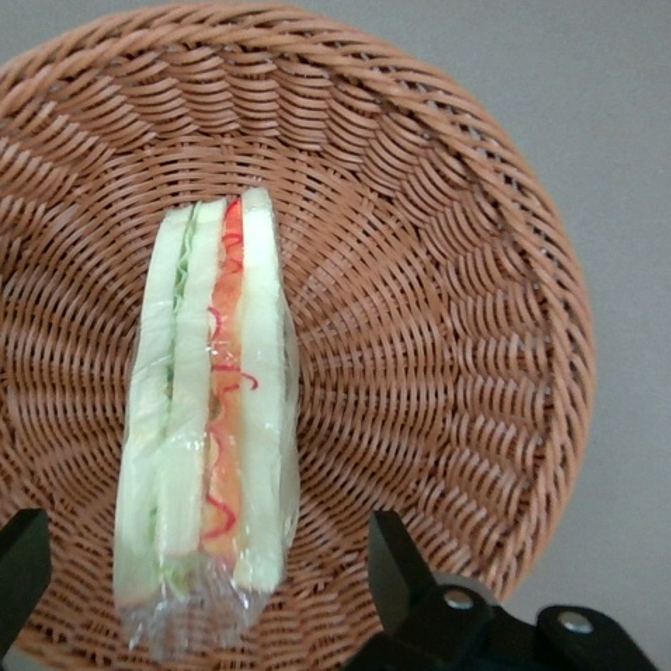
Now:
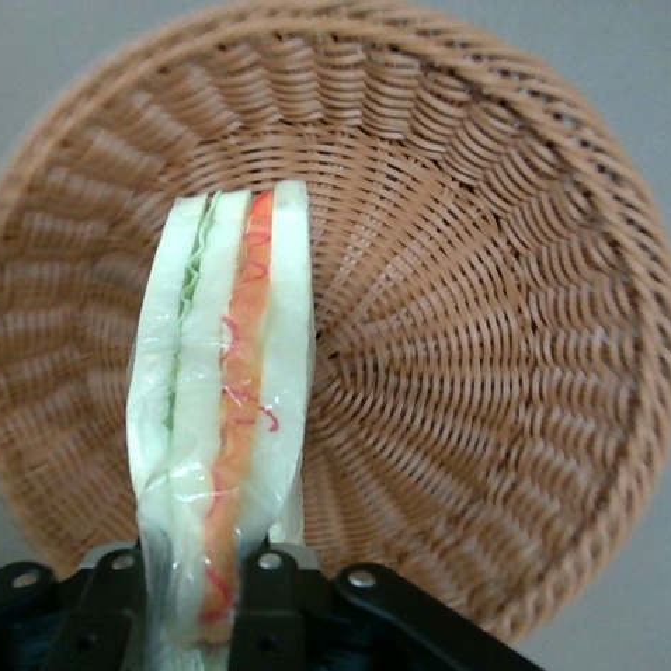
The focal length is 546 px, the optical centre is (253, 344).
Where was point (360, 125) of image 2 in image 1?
[277, 136]
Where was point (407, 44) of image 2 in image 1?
[315, 54]
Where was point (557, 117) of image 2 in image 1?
[464, 128]
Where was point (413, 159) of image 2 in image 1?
[332, 170]
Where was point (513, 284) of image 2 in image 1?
[434, 293]
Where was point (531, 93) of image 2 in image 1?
[437, 104]
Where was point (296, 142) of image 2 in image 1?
[214, 153]
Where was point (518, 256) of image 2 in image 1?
[438, 265]
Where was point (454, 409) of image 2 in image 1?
[381, 419]
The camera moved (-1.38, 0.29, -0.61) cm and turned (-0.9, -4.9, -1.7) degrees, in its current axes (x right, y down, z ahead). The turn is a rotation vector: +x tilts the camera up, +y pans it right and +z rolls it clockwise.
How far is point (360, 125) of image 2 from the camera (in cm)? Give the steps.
In image 1: (277, 136)
Lens distortion: small
With the camera's turn undone = (277, 136) rotated by (0.9, 4.9, 1.7) degrees = (331, 126)
Disparity in x = 331 − 360 = -29 px
Pixels from centre = 331 − 253 = 78 px
Depth = (focal length × move right − pixels from centre × move ahead) / disparity = (546 × (-1.38) − 78 × (-0.61)) / (-29) = (-753.48 − (-47.58)) / (-29) = -705.9 / (-29) = 24.3 cm
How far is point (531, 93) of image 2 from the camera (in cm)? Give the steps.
In image 1: (437, 104)
Lens distortion: small
With the camera's turn undone = (437, 104) rotated by (0.9, 4.9, 1.7) degrees = (500, 92)
Disparity in x = 500 − 531 = -31 px
Pixels from centre = 500 − 253 = 247 px
Depth = (focal length × move right − pixels from centre × move ahead) / disparity = (546 × (-1.38) − 247 × (-0.61)) / (-31) = (-753.48 − (-150.67)) / (-31) = -602.81 / (-31) = 19.4 cm
